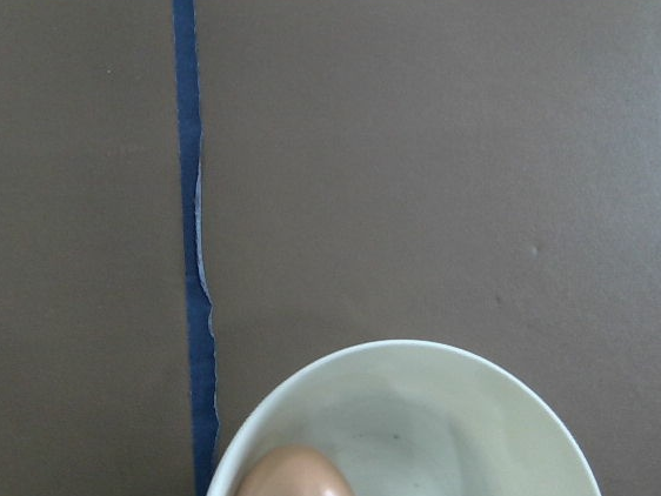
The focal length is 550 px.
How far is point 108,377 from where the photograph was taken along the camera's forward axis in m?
0.201

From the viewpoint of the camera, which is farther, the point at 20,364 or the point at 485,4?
the point at 485,4

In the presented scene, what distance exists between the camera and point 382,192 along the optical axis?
0.234 meters

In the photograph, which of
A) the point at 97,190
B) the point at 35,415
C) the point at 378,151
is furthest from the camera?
the point at 378,151

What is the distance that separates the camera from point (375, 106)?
244 mm

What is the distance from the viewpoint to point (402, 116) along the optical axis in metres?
0.244

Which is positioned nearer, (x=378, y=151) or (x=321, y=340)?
(x=321, y=340)

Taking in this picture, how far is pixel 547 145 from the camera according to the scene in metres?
0.251

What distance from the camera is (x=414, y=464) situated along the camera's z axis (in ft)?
0.705

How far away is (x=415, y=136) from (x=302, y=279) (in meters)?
0.082

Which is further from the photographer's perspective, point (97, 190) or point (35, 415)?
point (97, 190)

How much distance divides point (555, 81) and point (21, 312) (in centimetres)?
25.1

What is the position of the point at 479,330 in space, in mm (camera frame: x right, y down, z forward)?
(61, 34, 226)

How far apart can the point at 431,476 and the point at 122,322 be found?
5.26 inches

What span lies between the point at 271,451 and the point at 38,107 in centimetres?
16.6

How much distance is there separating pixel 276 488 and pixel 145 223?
11.3 centimetres

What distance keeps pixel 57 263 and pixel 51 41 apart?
97 millimetres

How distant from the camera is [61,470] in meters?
0.192

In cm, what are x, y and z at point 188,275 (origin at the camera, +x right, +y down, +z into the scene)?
(-5.6, 1.1, 21.6)

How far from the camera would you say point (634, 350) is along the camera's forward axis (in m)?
0.232

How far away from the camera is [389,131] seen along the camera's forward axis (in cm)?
24.2

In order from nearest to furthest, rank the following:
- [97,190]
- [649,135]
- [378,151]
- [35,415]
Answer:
1. [35,415]
2. [97,190]
3. [378,151]
4. [649,135]

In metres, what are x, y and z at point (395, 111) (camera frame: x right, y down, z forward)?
(0.029, -0.061, 0.244)
